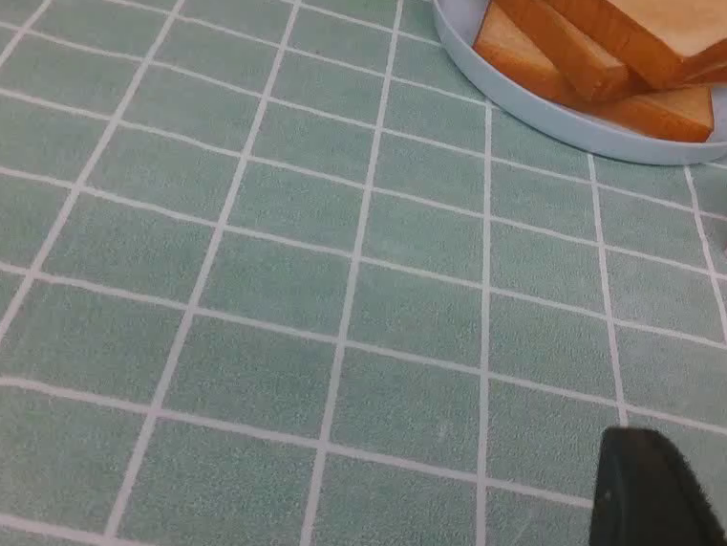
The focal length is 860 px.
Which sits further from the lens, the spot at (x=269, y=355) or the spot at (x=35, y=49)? The spot at (x=35, y=49)
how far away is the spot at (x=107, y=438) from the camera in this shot 24.5 cm
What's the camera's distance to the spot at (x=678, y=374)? 31.8 cm
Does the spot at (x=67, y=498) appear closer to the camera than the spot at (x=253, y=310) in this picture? Yes
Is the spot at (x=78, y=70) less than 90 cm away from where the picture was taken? Yes
